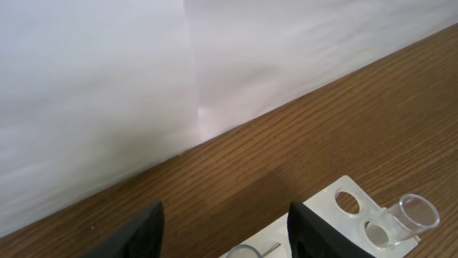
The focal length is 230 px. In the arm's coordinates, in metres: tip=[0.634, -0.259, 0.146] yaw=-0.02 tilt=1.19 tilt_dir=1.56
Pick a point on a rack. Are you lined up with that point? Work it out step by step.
Rack: at (343, 216)
Going straight down, the gripper lands: below the image
Gap right in the image ≈ 0.072 m
Gap up in the image ≈ 0.022 m
Image right, in the arm's axes = (cos(yaw), sin(yaw)) = (cos(-0.02), sin(-0.02)) = (1.000, -0.020)
Image up, in the arm's axes = (-sin(yaw), cos(yaw)) = (0.020, 1.000)
Move = gap right × image right + gap up × image up = 0.072 × (1.000, -0.020) + 0.022 × (0.020, 1.000) = (0.072, 0.021) m
Target = tip + move = (0.634, -0.259) + (0.072, 0.021) = (0.706, -0.238) m
Length of the move = √(0.072² + 0.021²) = 0.075 m
Lined up (within 0.02 m)? 0.075 ≥ 0.02, so no
